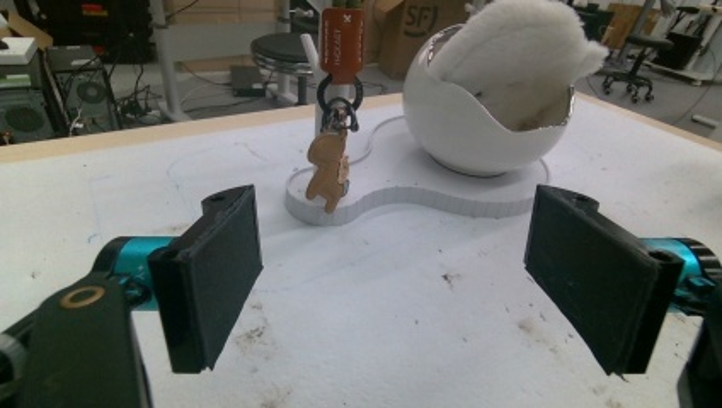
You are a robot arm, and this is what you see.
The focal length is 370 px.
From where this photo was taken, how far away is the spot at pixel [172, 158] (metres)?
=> About 0.31m.
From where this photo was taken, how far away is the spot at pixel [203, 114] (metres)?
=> About 1.82m.
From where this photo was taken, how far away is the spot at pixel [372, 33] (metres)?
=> About 2.59m.
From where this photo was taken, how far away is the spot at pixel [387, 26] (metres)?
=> About 2.46m.
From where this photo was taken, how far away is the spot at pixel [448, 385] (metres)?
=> About 0.18m.
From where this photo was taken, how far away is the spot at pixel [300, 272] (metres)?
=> About 0.22m.
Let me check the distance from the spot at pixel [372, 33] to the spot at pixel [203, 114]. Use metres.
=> Roughly 1.38m in a straight line.
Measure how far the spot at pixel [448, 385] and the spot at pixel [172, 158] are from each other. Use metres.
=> Roughly 0.27m.
